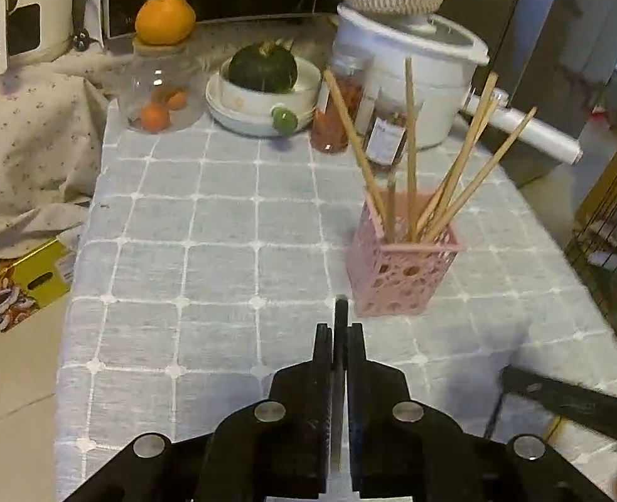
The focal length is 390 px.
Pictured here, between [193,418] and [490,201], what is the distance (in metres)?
0.477

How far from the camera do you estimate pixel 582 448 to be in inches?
10.72

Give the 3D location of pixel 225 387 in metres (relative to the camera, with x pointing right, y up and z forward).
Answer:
(-0.069, -0.112, 0.299)

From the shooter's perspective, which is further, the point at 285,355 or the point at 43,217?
the point at 43,217

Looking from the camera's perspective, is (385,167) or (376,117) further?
(385,167)

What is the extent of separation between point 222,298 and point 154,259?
8.5 centimetres

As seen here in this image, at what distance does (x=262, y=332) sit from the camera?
0.339 metres

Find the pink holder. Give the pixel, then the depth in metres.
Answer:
(404, 264), 0.315 metres

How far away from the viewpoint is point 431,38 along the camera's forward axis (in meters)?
0.473

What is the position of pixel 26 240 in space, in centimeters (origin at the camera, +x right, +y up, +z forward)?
(-51.1, 1.4, 56.0)

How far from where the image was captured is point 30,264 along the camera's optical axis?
0.563 meters

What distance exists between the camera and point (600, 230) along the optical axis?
606mm

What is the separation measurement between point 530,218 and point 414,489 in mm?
552

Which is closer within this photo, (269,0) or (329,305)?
(329,305)

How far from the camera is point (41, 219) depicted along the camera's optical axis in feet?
1.842

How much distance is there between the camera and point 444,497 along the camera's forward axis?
4.9 cm

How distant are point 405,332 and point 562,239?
0.952 m

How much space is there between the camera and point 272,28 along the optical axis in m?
0.623
